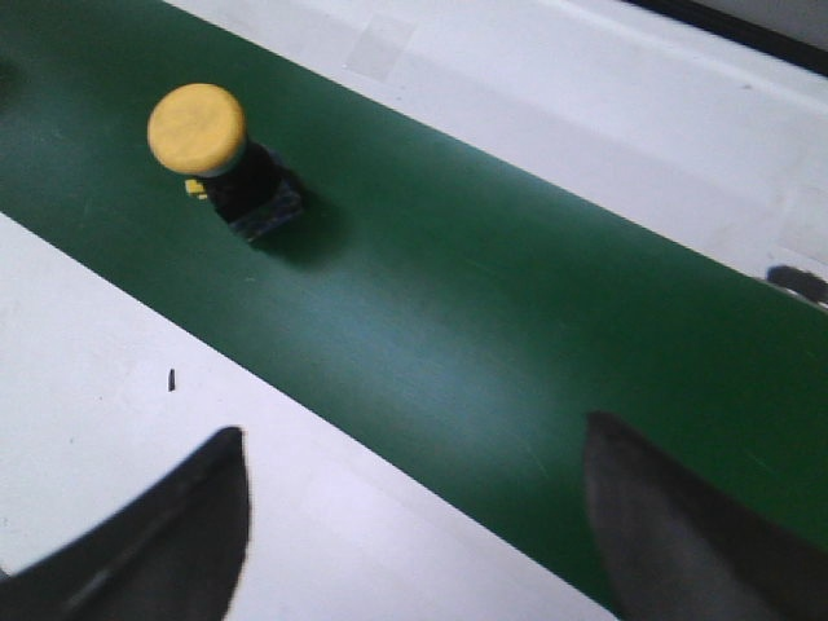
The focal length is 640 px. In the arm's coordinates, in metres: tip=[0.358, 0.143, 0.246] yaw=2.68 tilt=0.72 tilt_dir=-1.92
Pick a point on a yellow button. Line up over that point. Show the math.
Yellow button: at (197, 132)
Going straight down, the gripper lands at: (463, 506)
Offset right in the picture ≈ -0.089 m
Offset up in the picture ≈ 0.129 m
Picture right, in the arm's axes = (cos(yaw), sin(yaw)) = (cos(2.68), sin(2.68)) = (-0.895, 0.445)
Picture up, in the arm's axes = (-sin(yaw), cos(yaw)) = (-0.445, -0.895)
Move = offset right · picture right + offset up · picture up = -0.089 · (-0.895, 0.445) + 0.129 · (-0.445, -0.895) = (0.022, -0.155) m
Target = tip + move = (0.358, 0.143) + (0.022, -0.155) = (0.380, -0.012) m
Length of the move = √(0.022² + (-0.155)²) = 0.157 m
Already lined up (within 0.02 m)? 0.157 ≥ 0.02, so no
